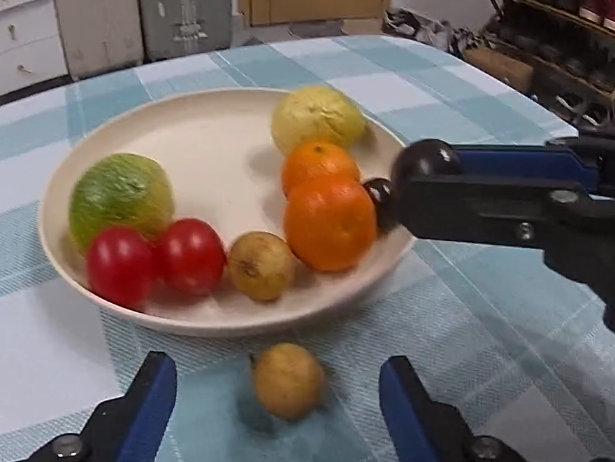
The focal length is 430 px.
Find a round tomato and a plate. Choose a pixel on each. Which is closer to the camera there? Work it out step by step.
Round tomato: at (188, 251), depth ≈ 17.2 cm
Plate: at (219, 157), depth ≈ 27.4 cm
Comparison: 17.2 < 27.4
Answer: round tomato
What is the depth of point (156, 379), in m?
0.101
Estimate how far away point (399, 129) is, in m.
0.325
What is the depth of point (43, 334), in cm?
17.9
